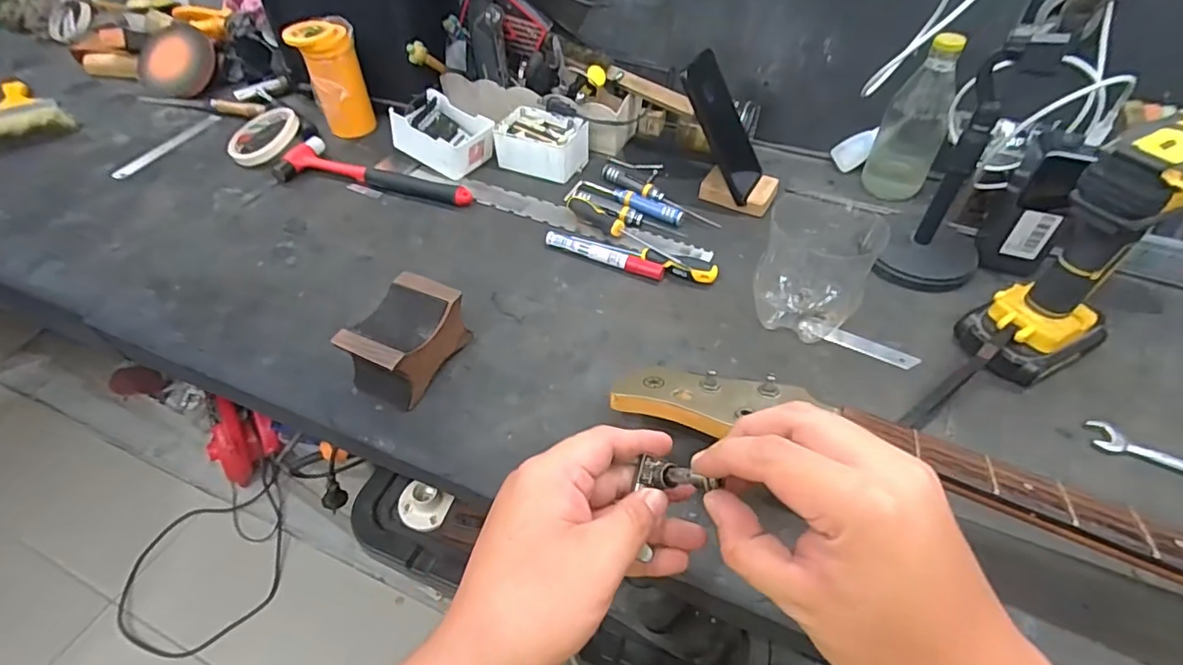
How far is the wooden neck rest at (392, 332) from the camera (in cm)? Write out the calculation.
Opposite edges: (457, 289), (357, 388)
Real size across the line of sight ≈ 12.0 cm
Size in pixels = √((457 − 357)² + (388 − 289)²) = 141 px
Focal length ≈ 560 px
Distance from the camera = focal length × real size ÷ size in pixels = 560 × 12.0 ÷ 141 = 47.7 cm
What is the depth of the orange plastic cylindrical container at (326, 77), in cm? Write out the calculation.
Opposite edges: (305, 20), (366, 135)
Real size across the line of sight ≈ 17.1 cm
Size in pixels = √((366 − 305)² + (135 − 20)²) = 130 px
Distance from the camera = focal length × real size ÷ size in pixels = 560 × 17.1 ÷ 130 = 73.7 cm
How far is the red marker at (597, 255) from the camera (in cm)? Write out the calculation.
Opposite edges: (545, 234), (664, 274)
Real size across the line of sight ≈ 13.1 cm
Size in pixels = √((664 − 545)² + (274 − 234)²) = 126 px
Distance from the camera = focal length × real size ÷ size in pixels = 560 × 13.1 ÷ 126 = 58.2 cm
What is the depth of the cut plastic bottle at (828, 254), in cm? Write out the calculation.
Opposite edges: (831, 202), (796, 331)
Real size across the line of sight ≈ 12.0 cm
Size in pixels = √((831 − 796)² + (331 − 202)²) = 134 px
Distance from the camera = focal length × real size ÷ size in pixels = 560 × 12.0 ÷ 134 = 50.1 cm
